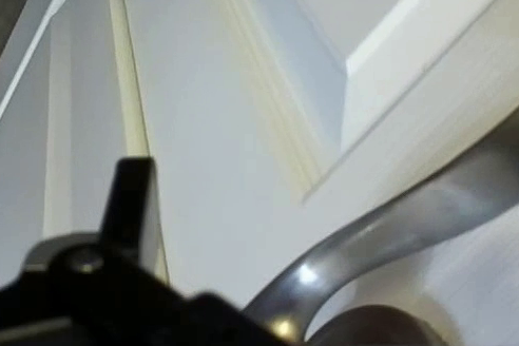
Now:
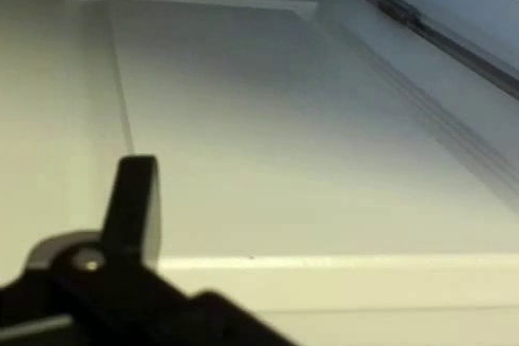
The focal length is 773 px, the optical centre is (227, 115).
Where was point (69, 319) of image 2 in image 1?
on the gripper
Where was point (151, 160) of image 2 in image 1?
on the gripper
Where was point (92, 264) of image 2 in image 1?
on the gripper
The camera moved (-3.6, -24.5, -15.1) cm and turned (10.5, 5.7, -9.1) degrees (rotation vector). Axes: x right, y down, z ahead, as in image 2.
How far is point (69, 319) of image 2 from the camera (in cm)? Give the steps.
Match in image 1: it moves with the camera, so can't triangulate
Depth ≈ 10.9 cm
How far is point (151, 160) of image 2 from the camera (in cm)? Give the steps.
Match in image 1: it moves with the camera, so can't triangulate
Depth ≈ 15.0 cm
